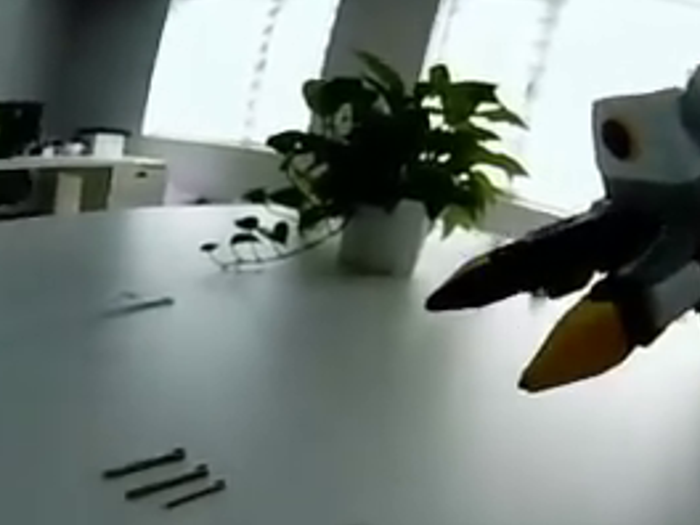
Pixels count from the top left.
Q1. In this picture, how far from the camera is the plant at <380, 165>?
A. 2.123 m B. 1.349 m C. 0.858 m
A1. C. 0.858 m

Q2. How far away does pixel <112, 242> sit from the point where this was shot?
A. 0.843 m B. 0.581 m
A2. A. 0.843 m

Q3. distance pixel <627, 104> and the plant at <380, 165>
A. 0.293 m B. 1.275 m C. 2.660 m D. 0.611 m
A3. D. 0.611 m

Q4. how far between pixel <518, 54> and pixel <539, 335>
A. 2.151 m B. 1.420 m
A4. A. 2.151 m

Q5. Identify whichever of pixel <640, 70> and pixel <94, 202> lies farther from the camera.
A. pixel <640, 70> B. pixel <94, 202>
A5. B. pixel <94, 202>

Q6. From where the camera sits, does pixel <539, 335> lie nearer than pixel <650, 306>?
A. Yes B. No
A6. B. No

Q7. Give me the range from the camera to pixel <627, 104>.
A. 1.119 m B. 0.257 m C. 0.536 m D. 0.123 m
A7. B. 0.257 m

